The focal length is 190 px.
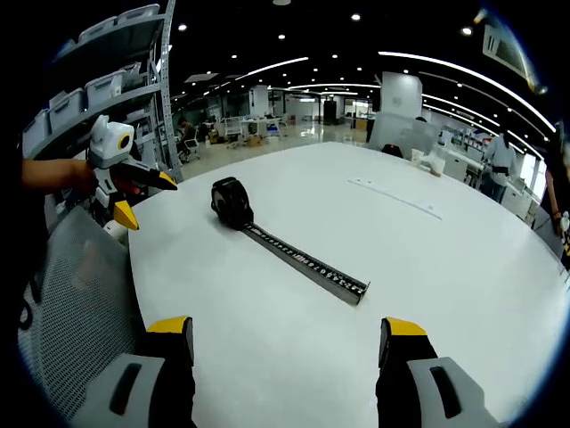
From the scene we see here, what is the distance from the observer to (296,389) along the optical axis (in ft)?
0.42

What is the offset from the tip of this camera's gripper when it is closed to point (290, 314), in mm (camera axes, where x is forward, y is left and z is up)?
(77, 1, -39)

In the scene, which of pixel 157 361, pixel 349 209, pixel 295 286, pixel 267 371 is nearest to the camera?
pixel 157 361

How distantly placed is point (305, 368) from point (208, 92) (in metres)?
6.70

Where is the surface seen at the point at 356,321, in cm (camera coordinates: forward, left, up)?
(18.9, -7.9, -10.9)

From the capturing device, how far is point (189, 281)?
0.24m

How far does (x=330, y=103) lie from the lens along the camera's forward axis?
4800 millimetres

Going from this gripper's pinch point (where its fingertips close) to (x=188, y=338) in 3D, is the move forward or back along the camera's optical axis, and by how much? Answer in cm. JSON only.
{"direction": "back", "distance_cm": 4.2}

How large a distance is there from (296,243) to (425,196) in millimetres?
447

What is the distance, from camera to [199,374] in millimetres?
135

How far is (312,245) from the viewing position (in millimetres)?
300

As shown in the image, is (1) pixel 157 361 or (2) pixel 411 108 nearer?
(1) pixel 157 361

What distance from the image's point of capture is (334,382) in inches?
5.20

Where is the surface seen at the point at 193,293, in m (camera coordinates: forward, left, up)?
(0.223, 0.129, -0.090)

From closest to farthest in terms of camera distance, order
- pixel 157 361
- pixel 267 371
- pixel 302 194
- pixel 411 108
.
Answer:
pixel 157 361 < pixel 267 371 < pixel 302 194 < pixel 411 108

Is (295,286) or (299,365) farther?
(295,286)

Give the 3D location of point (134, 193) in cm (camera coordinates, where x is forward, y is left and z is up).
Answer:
(26.6, 29.1, 6.5)

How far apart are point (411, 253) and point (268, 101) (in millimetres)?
6302

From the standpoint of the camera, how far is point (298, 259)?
26.4cm

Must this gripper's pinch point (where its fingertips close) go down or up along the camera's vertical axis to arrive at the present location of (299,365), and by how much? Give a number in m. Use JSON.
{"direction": "down", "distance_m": 0.075}

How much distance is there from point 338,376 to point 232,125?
17.674 ft

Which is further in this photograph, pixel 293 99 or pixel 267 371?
pixel 293 99

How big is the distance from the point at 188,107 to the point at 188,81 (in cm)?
90.1

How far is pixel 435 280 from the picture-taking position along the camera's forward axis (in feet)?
0.72

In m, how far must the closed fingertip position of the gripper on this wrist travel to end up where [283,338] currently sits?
0.08

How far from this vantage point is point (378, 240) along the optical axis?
0.999 ft

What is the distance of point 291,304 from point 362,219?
0.23 metres
